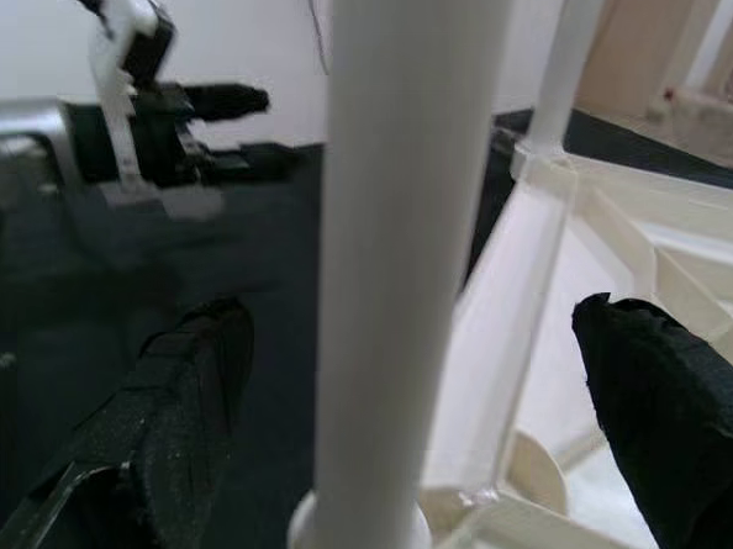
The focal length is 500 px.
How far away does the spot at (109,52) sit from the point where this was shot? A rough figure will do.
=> 29 cm.
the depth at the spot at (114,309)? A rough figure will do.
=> 33 cm.
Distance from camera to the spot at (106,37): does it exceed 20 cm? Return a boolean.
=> True
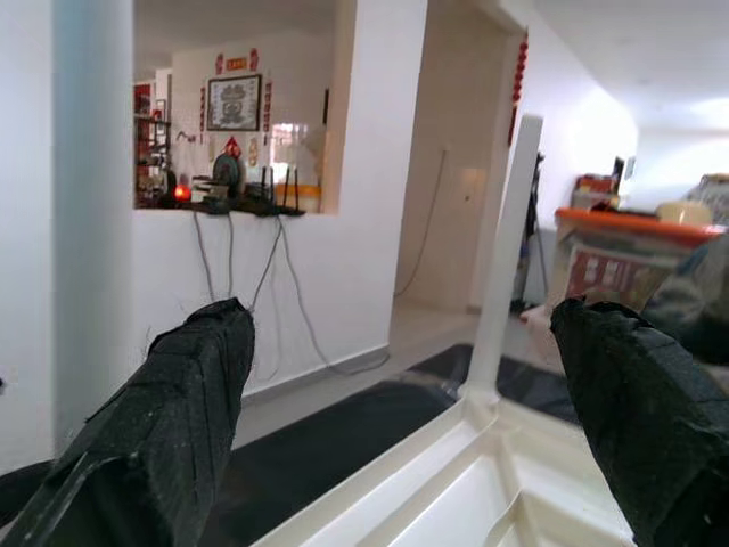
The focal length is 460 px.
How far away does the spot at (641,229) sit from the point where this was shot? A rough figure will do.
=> 104 cm.
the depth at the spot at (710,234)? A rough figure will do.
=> 97 cm.
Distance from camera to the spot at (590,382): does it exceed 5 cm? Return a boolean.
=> True
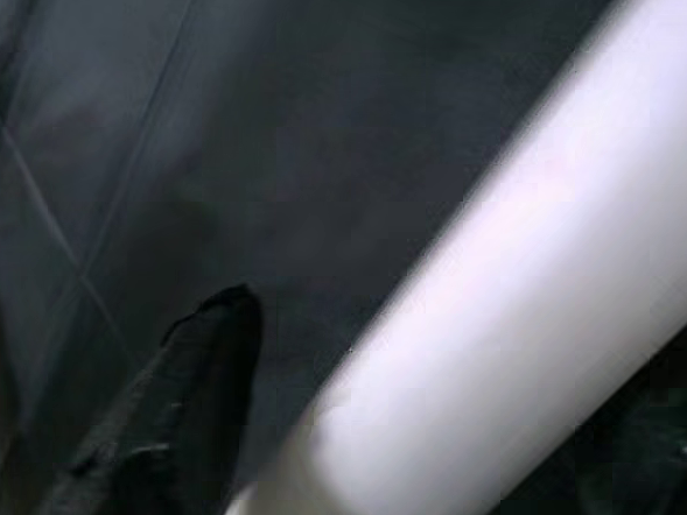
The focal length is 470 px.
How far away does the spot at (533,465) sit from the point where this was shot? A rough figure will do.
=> 7 cm.
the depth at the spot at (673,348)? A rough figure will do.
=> 7 cm.
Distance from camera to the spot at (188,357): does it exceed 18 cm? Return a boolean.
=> False
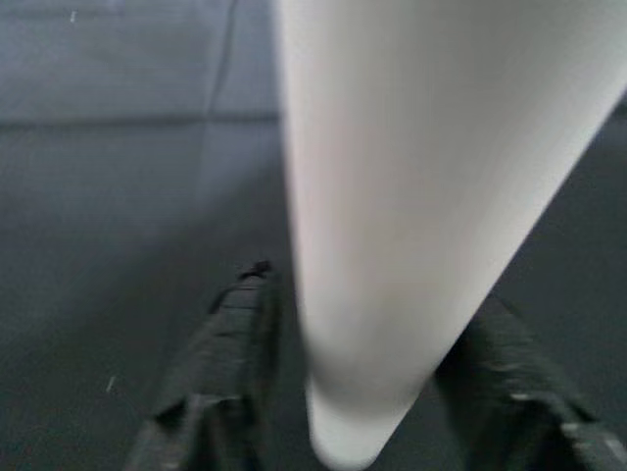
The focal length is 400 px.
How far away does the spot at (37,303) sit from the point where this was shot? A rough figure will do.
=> 17 cm.
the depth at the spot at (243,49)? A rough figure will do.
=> 33 cm.
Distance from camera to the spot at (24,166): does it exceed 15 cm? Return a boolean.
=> True
